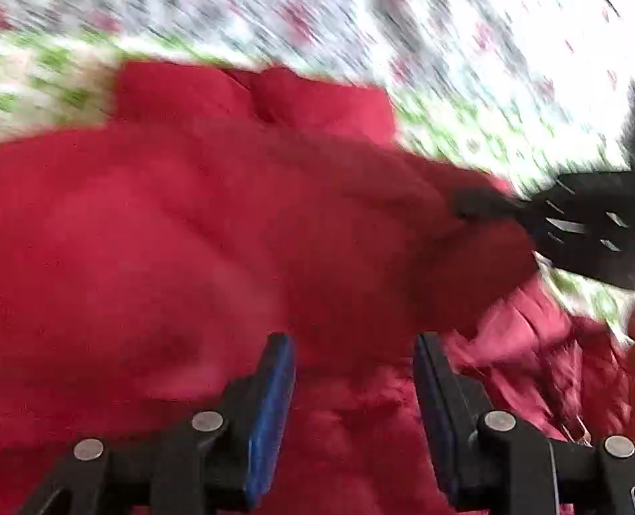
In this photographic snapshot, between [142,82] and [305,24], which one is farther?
[305,24]

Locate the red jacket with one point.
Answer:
[162,269]

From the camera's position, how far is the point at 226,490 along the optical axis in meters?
0.066

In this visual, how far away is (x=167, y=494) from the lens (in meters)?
0.060

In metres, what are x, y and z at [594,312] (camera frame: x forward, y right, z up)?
(0.333, 0.270, -0.058)

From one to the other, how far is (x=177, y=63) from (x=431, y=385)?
33.7 centimetres

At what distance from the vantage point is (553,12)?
0.450m

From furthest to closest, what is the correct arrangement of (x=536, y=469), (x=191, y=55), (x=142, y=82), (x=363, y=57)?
(x=363, y=57), (x=191, y=55), (x=142, y=82), (x=536, y=469)

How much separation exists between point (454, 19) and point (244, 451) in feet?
1.639

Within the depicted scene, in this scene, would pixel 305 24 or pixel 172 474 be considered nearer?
pixel 172 474

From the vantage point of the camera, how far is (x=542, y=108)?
0.546 m

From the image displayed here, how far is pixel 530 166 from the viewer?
491 millimetres

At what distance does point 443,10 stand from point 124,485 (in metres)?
0.509

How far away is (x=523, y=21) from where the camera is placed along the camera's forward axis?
0.446 metres

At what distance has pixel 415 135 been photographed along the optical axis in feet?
1.474

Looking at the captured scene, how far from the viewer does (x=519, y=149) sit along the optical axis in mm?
497

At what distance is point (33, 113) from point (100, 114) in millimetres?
68

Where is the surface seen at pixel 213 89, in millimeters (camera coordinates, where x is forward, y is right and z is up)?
(318, -90, 141)
